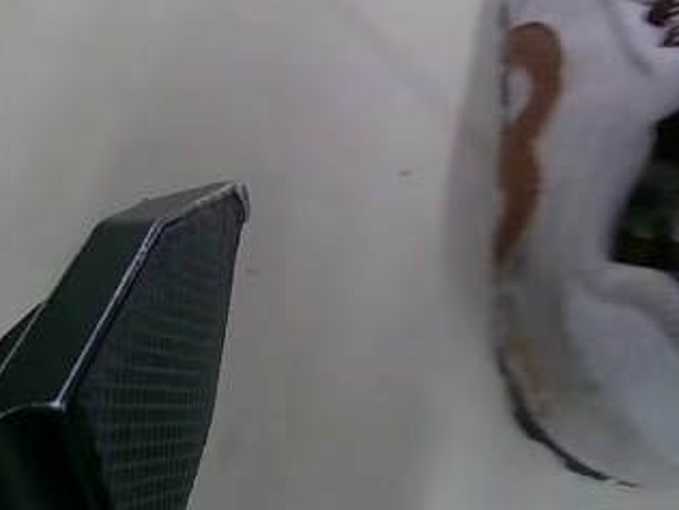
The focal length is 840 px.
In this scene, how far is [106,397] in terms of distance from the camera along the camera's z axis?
70 mm

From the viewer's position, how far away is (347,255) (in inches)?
7.41

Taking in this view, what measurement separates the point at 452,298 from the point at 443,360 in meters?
0.014

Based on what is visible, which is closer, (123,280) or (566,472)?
(123,280)

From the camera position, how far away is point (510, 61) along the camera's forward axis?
0.185 m

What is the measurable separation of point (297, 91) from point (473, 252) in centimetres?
5.8

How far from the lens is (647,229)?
5.74 inches

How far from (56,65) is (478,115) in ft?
0.331

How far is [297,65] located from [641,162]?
0.303 feet

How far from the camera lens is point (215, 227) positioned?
0.319 ft

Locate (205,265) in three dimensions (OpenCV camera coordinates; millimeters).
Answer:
(-14, 1, 93)

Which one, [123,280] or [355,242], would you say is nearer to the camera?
[123,280]

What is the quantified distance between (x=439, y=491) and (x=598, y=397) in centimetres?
4.0

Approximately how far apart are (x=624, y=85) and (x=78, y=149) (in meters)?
0.120

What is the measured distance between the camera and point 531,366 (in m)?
0.164

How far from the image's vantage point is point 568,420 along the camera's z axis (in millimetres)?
159

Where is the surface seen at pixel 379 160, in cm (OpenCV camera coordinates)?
(1.0, -2.2, 19.7)

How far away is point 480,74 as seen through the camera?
207mm

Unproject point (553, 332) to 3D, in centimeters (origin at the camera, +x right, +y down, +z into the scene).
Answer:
(3.9, 1.4, 15.4)

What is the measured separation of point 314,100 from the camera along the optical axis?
20.2 centimetres
